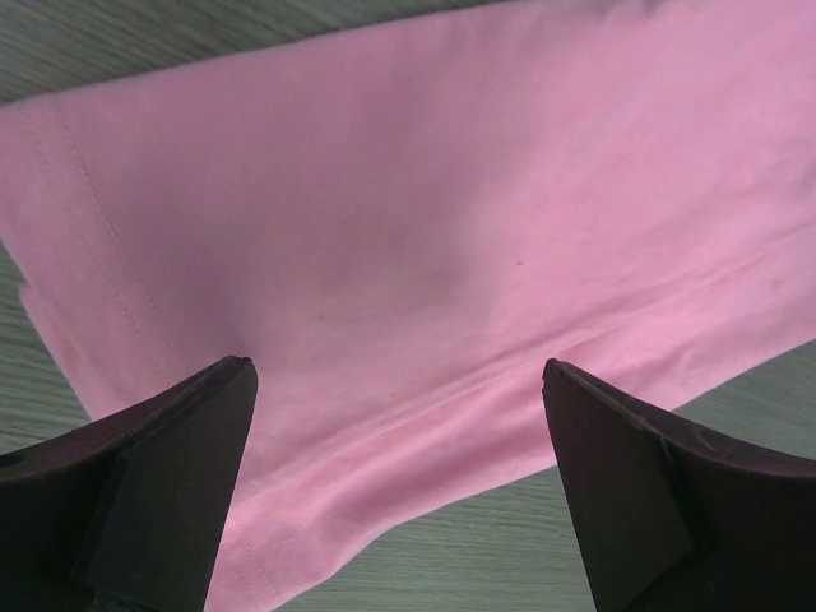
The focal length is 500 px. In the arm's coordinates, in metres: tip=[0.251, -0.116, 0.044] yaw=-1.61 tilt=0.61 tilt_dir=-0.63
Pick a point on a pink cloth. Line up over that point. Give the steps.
Pink cloth: at (400, 213)
Going straight down, the gripper lands at: (365, 328)
Offset right in the picture ≈ 0.012 m
Offset up in the picture ≈ 0.040 m
Picture right, in the arm's axes = (cos(yaw), sin(yaw)) = (cos(-1.61), sin(-1.61)) = (-0.039, -0.999)
Picture up, in the arm's axes = (-sin(yaw), cos(yaw)) = (0.999, -0.039)
Move = offset right * picture right + offset up * picture up = 0.012 * (-0.039, -0.999) + 0.040 * (0.999, -0.039) = (0.039, -0.014) m
Target = tip + move = (0.251, -0.116) + (0.039, -0.014) = (0.290, -0.130) m
Length of the move = sqrt(0.039^2 + (-0.014)^2) = 0.041 m
Lined up already (within 0.02 m)? 0.041 >= 0.02, so no
